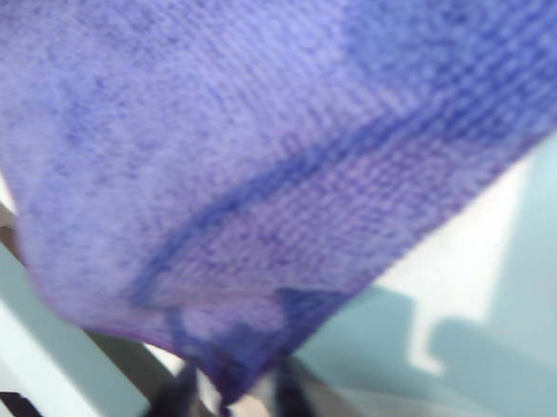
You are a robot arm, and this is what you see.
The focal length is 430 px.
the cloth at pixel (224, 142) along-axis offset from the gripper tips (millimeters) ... 16
